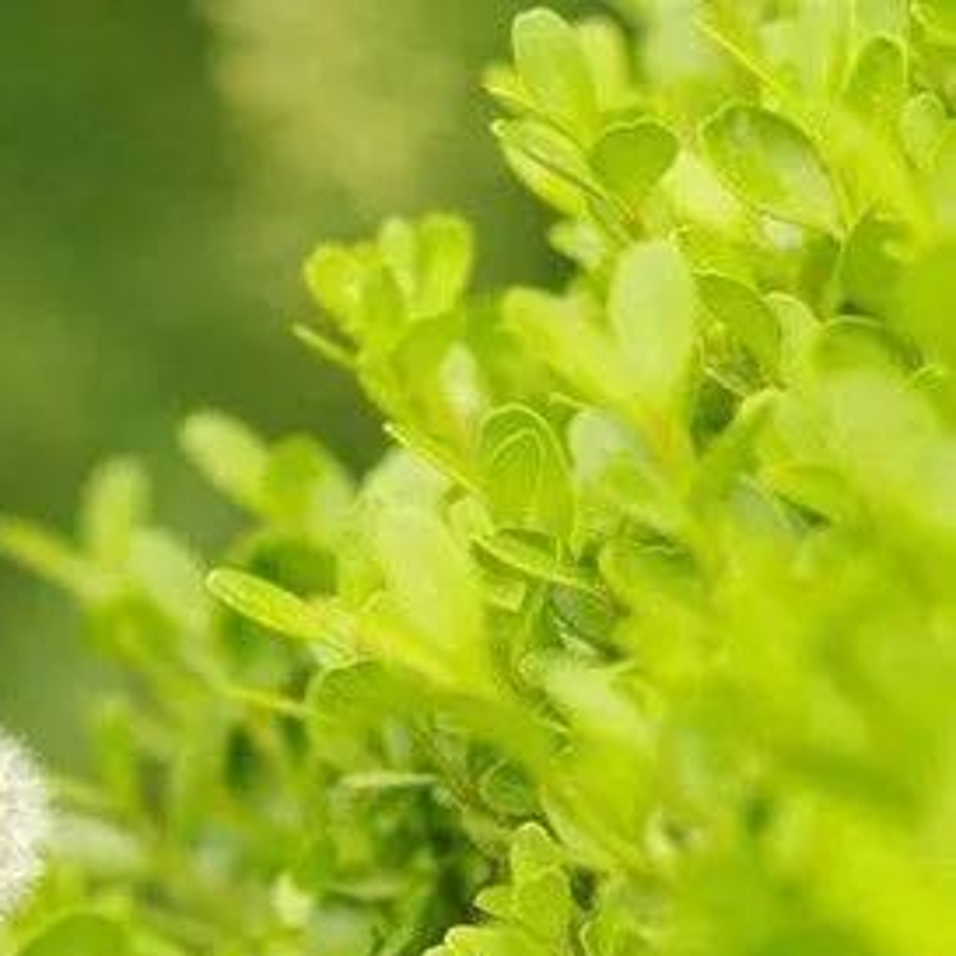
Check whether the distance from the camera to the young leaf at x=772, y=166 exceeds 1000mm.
No.
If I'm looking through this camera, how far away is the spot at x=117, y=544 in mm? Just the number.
763
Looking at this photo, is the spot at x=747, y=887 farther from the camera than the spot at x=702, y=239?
No.
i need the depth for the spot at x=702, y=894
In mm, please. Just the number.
508
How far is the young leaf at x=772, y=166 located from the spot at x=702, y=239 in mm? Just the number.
13
